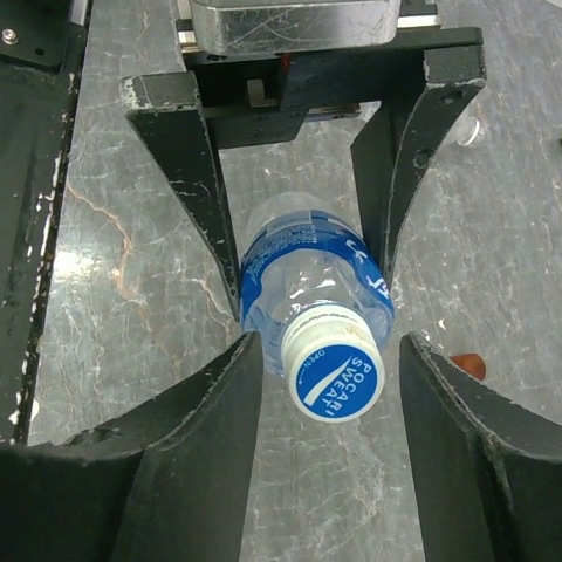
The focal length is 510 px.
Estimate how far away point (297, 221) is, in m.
0.22
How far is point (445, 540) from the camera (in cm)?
7.7
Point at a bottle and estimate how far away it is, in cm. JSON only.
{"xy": [314, 289], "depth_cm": 18.0}
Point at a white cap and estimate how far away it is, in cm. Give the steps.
Pixel: (331, 357)
Edges: (316, 306), (347, 420)
Span in pixels = sqrt((347 - 316)^2 + (420 - 306)^2) = 118 px
Physical span ≈ 3.7 cm
Distance = focal length * physical span / span in pixels = 510 * 3.7 / 118 = 16.0 cm
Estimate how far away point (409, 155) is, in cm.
18.5
